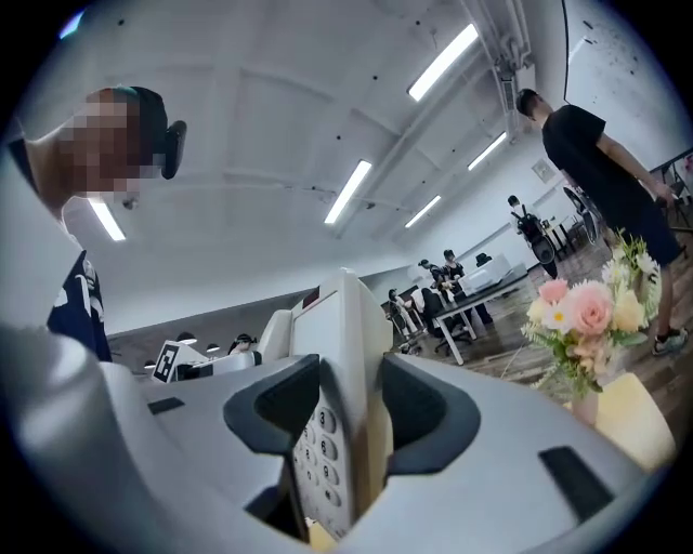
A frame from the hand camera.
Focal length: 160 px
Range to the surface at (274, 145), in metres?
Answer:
Roughly 2.017 m
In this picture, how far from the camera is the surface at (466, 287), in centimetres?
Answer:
Roughly 182.6 cm
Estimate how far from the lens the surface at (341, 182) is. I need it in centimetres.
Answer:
Roughly 320.1 cm
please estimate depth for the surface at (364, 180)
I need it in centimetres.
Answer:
Roughly 330.0 cm
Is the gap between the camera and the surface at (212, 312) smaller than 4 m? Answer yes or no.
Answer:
Yes
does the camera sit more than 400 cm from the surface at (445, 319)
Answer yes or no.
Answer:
No
